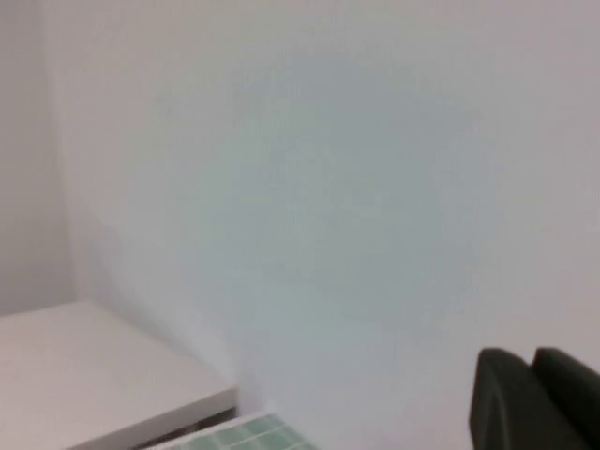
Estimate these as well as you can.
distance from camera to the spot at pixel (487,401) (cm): 10.4
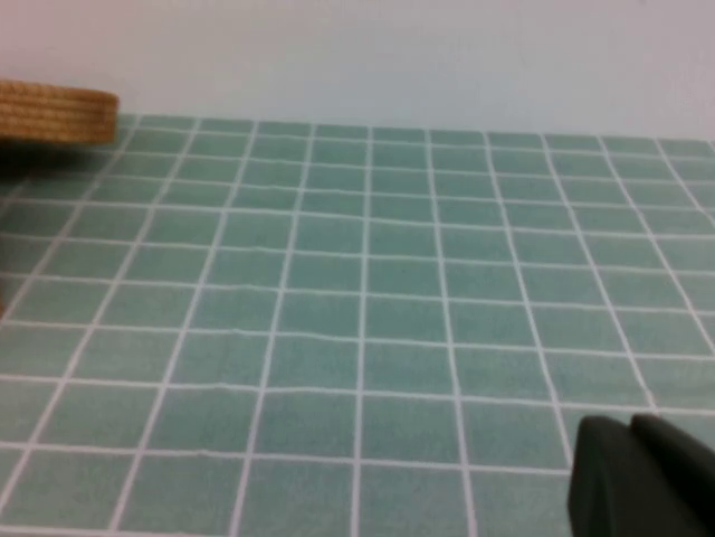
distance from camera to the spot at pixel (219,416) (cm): 28.6
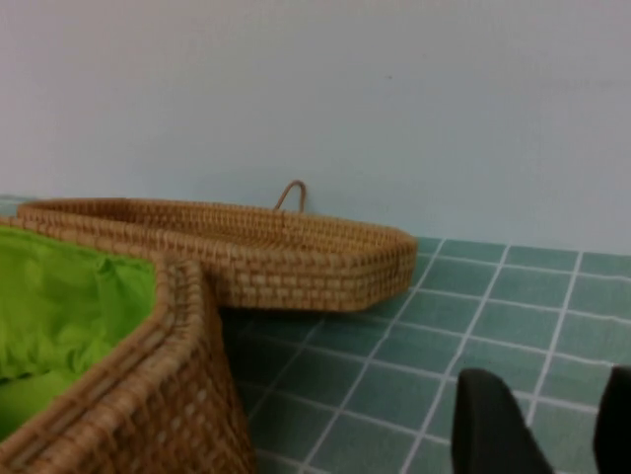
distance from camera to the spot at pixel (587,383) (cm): 28.3
